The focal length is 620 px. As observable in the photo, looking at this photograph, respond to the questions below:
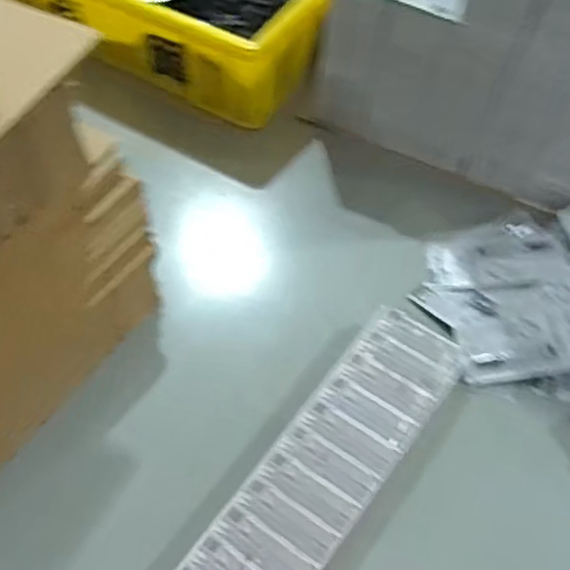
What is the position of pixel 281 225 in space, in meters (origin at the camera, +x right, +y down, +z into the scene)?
(-0.010, -0.082, 0.951)

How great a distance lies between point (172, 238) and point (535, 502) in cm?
59.8

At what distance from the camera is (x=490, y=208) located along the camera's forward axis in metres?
0.94

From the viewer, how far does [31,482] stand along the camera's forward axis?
648 millimetres

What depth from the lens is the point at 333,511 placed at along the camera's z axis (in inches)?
24.39

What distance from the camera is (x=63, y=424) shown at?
0.69m

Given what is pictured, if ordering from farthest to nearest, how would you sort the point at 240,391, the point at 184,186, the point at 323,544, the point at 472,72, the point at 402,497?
the point at 184,186
the point at 472,72
the point at 240,391
the point at 402,497
the point at 323,544

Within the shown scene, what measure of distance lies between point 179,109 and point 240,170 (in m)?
0.14

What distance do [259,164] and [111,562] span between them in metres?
0.69

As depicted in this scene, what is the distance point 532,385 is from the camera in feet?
2.50

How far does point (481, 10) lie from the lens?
0.78m

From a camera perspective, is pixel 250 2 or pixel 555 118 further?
pixel 250 2

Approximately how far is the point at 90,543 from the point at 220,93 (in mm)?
650

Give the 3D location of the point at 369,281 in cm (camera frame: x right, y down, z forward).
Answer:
(11.3, 0.1, 91.5)

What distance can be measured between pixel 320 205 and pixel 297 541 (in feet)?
1.64

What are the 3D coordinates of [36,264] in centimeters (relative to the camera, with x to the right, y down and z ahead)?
(-26.3, -2.1, 64.2)

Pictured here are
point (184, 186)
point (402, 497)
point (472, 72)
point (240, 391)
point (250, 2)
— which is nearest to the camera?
point (402, 497)

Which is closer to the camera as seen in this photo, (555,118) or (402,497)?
(402,497)

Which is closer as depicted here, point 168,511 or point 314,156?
point 168,511

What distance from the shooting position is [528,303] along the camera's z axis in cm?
79.4

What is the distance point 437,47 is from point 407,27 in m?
0.04

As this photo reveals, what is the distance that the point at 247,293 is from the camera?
0.95 m

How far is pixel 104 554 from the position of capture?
621 mm
